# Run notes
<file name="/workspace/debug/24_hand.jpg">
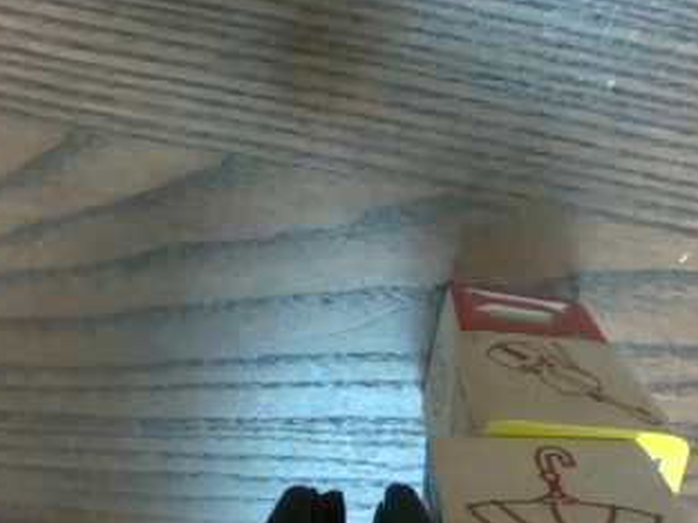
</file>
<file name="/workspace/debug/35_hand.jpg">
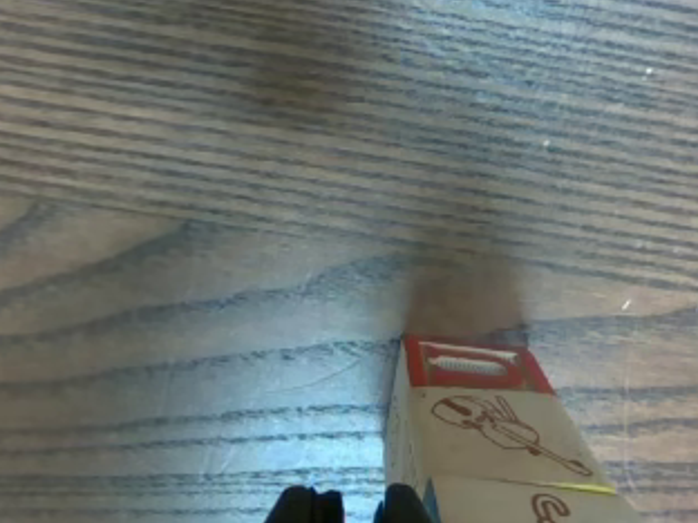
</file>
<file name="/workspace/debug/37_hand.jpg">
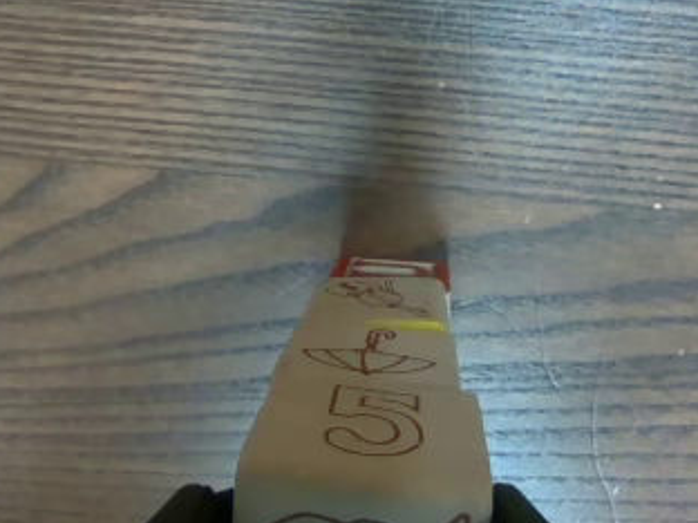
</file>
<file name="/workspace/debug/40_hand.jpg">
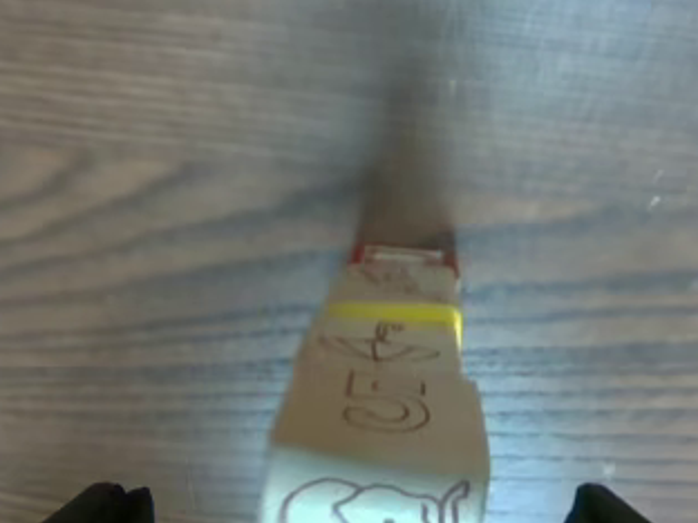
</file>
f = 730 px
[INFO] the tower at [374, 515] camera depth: 10.2 centimeters.
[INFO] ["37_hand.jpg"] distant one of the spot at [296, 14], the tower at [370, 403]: The spot at [296, 14].
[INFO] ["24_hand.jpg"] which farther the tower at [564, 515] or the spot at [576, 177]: The spot at [576, 177].
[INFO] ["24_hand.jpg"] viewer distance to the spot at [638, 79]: 14.6 centimeters.
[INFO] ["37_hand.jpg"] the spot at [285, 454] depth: 8.9 centimeters.
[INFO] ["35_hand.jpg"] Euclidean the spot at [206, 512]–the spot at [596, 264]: 11.1 centimeters.
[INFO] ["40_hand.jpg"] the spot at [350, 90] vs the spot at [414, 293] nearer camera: The spot at [414, 293].
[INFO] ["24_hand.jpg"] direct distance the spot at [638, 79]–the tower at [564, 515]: 9.5 centimeters.
